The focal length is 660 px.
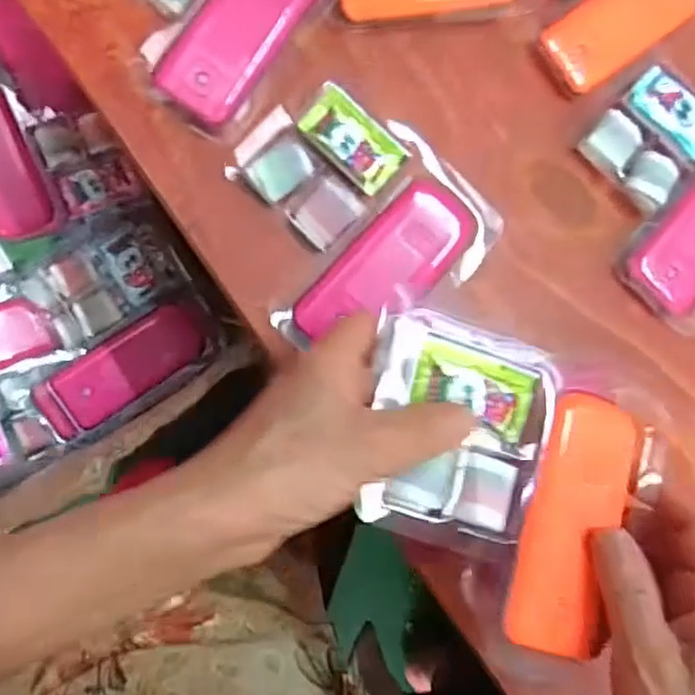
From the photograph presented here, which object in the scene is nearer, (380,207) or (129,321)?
(380,207)

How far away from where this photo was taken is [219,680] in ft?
1.174

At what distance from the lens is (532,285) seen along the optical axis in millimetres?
386

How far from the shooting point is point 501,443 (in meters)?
0.283

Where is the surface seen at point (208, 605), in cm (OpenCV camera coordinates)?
(-8.5, 15.7, 40.8)

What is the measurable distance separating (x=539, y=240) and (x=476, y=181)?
0.050 metres

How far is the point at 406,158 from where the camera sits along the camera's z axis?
0.347m

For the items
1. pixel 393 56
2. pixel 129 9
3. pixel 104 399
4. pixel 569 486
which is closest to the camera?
pixel 569 486

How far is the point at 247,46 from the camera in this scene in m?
0.337

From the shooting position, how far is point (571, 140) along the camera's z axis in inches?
15.51

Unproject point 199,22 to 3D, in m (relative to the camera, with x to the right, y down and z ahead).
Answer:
(-0.076, -0.167, 0.329)

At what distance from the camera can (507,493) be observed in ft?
0.921

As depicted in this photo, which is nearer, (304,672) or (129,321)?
(304,672)

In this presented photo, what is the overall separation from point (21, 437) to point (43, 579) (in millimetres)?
277

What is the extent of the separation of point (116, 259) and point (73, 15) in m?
0.174

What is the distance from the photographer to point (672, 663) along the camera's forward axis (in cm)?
25.8

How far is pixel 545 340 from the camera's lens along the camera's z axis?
1.264 feet

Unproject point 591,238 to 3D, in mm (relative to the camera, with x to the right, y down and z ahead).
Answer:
(141, -64, 395)

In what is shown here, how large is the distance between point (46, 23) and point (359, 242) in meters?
0.199

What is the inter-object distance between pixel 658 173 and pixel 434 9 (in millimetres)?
161

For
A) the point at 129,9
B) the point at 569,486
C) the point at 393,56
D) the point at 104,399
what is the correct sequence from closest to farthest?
the point at 569,486 → the point at 129,9 → the point at 393,56 → the point at 104,399

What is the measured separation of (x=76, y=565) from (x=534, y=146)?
0.324 metres

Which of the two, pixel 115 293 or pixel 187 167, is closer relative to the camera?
pixel 187 167
